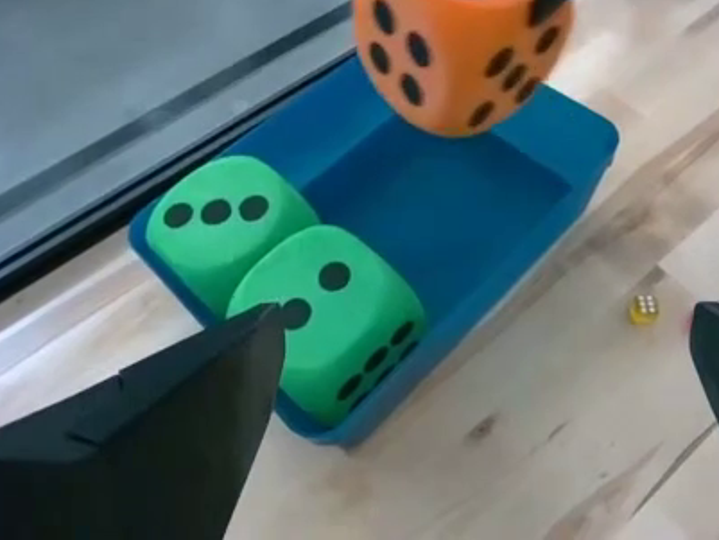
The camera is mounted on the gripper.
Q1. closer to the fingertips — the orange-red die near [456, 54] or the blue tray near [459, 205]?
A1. The orange-red die.

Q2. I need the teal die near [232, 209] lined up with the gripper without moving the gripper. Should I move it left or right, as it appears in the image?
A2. Right.

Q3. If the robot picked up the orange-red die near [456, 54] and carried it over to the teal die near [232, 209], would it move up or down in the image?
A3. Down.

